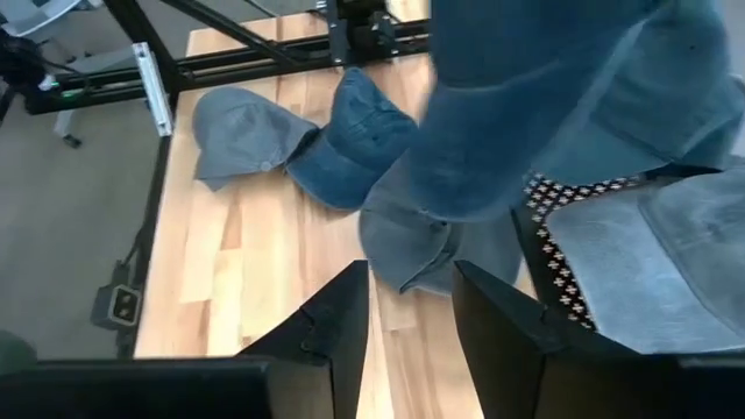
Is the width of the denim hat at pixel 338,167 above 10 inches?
nope
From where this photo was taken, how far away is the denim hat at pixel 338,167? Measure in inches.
roughly 21.9 inches
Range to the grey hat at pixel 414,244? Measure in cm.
roughly 49.5 centimeters
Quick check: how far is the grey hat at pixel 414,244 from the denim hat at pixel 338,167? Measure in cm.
roughly 16.5 centimeters
